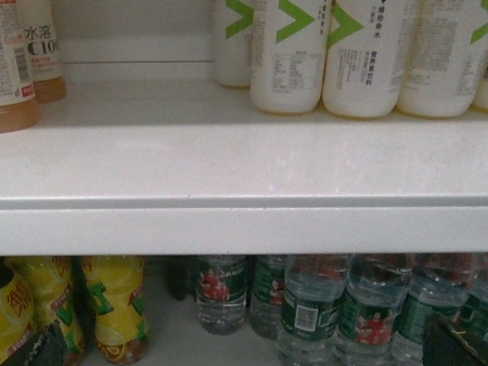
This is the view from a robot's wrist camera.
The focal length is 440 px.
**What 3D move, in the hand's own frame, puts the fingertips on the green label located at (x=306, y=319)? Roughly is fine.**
Right 11 cm / down 24 cm / forward 29 cm.

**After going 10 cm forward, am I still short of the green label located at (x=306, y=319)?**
Yes.

